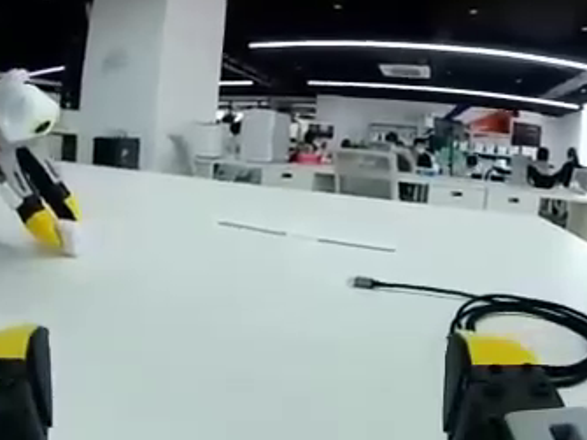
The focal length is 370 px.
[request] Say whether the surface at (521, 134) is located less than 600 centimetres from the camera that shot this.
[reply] Yes.
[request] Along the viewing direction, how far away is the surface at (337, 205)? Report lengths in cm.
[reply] 93.5 centimetres.
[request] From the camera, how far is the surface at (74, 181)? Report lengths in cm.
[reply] 94.8 centimetres.
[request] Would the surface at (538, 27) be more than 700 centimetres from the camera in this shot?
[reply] No.
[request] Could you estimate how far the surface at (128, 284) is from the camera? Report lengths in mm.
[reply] 322 millimetres.
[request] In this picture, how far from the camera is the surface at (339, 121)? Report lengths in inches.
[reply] 217.8 inches.
